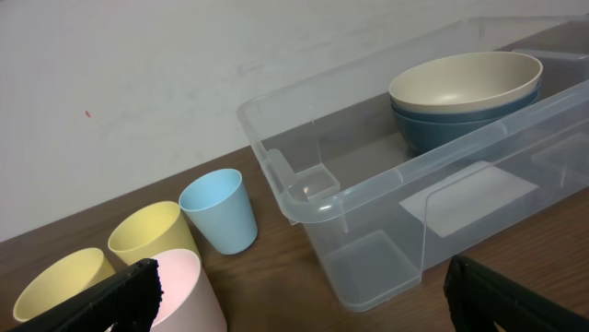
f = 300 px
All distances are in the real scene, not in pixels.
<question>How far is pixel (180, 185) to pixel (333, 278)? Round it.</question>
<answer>Measured point to point, pixel (180, 185) and pixel (333, 278) are 16 in apart.</answer>
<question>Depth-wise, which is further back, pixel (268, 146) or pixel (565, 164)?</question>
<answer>Seen from the camera, of pixel (268, 146) and pixel (565, 164) the further one is pixel (268, 146).</answer>
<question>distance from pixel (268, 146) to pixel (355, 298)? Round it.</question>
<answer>Measured in 3D, the distance from pixel (268, 146) to pixel (355, 298) is 10 in.</answer>
